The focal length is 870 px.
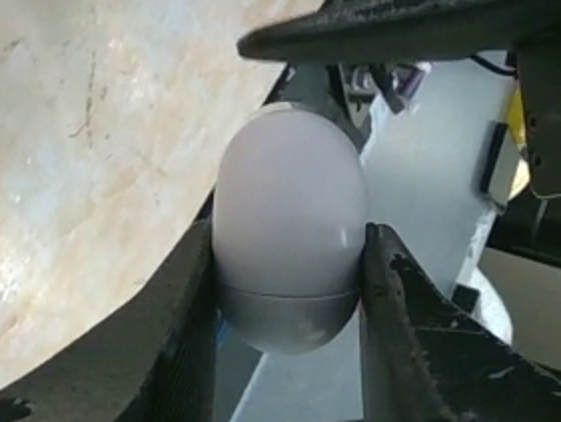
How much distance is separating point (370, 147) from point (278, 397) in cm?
15.7

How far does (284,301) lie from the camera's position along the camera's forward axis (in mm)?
129

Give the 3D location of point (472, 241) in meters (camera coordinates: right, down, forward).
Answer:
(0.204, 0.031, 0.922)

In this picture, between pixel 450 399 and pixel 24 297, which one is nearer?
pixel 450 399

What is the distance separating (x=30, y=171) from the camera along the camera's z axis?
10.10 inches

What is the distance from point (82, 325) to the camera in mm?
306

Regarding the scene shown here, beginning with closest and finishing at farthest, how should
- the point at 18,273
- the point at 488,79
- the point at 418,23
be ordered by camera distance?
the point at 418,23
the point at 18,273
the point at 488,79

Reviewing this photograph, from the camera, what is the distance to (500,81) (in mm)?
838

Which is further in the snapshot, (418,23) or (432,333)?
(418,23)

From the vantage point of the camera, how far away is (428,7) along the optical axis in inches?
6.69

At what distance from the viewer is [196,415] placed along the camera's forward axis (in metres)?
0.106

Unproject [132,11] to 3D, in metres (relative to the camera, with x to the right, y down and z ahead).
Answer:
(-0.048, -0.065, 0.278)

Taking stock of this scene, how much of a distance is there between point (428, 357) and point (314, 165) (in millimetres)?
46

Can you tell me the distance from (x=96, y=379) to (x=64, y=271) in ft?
0.686

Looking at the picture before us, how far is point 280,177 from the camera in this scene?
0.128 metres

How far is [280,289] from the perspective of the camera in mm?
128

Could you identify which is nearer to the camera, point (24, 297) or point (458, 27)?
point (458, 27)

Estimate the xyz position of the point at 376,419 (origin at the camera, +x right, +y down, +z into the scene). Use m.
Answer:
(0.012, 0.025, 0.106)

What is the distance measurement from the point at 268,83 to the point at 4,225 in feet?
0.533

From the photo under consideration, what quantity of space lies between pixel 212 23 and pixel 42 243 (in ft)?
0.357

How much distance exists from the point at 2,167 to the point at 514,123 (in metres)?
0.737

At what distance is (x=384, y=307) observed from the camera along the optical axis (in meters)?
0.109

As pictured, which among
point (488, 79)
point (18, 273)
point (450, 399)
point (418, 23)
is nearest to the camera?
point (450, 399)
